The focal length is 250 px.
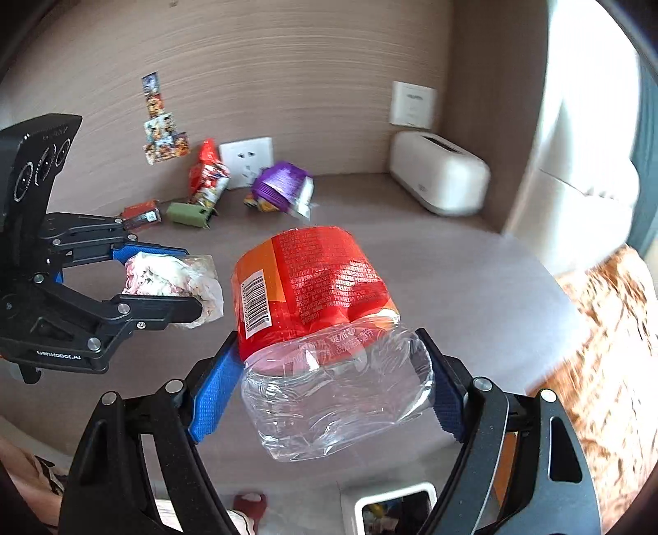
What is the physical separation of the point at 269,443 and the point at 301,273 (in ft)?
0.229

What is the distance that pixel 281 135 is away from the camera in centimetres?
37.5

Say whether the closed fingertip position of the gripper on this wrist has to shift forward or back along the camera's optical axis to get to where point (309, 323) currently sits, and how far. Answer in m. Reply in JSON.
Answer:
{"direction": "back", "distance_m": 0.037}

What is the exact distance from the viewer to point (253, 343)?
0.090 metres

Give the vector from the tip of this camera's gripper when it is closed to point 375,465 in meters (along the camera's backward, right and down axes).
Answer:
(-0.003, 0.031, 0.098)

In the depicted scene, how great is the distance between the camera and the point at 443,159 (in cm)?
30.9

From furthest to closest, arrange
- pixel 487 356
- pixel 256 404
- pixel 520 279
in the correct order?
pixel 520 279
pixel 487 356
pixel 256 404

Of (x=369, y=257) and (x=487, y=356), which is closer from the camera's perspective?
(x=487, y=356)

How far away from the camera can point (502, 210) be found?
1.044 ft

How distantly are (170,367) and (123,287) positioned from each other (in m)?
0.147

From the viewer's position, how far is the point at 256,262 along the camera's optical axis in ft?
0.369

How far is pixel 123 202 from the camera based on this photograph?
357 millimetres

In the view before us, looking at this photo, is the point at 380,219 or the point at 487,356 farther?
the point at 380,219

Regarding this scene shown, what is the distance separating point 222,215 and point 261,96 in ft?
0.651

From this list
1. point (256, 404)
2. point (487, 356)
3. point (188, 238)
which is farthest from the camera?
point (188, 238)

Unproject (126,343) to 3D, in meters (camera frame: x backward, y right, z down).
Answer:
(-0.185, -0.204, 0.074)

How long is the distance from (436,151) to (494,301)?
0.759 ft

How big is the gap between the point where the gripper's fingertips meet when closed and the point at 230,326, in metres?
0.124

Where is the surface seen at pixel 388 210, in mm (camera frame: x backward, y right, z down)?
(-359, 89, -87)

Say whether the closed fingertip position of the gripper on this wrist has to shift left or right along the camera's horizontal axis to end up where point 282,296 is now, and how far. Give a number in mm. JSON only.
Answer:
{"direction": "left", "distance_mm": 19}

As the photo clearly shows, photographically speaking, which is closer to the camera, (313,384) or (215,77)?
(313,384)

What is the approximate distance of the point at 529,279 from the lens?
10.35 inches

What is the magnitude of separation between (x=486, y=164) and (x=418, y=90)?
18.4 cm

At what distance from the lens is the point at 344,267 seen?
0.109 m

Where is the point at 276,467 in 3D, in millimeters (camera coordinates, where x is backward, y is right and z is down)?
(-130, -35, 134)

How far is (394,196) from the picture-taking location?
0.393 m

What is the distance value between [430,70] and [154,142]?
500 mm
